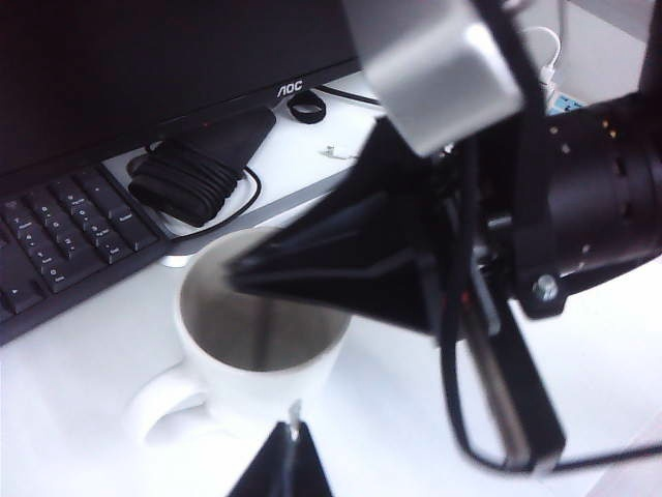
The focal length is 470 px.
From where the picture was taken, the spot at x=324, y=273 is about 6.8 inches away.
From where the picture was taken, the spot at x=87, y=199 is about 14.2 inches away.
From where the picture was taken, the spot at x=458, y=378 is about 13.5 inches away.
